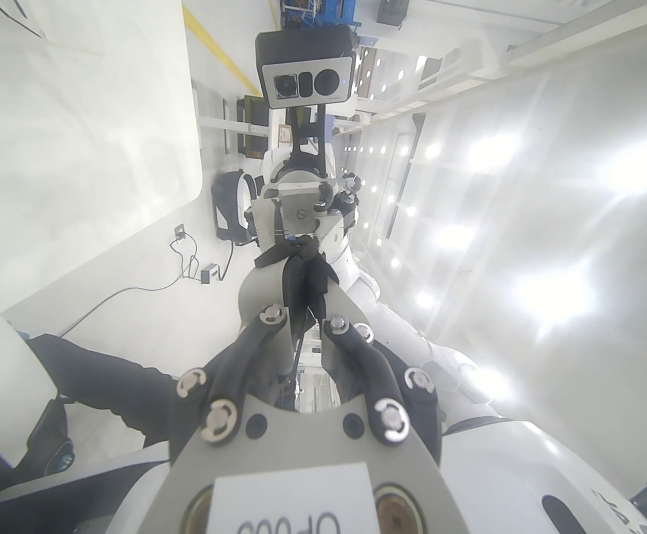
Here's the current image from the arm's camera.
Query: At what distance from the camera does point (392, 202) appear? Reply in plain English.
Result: I'd estimate 251.8 inches.
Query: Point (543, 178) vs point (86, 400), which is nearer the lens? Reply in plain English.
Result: Point (86, 400), I think.
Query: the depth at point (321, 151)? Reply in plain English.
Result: The camera is 9.3 inches from point (321, 151).
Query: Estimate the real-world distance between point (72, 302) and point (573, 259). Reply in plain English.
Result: Estimated: 194.6 inches.
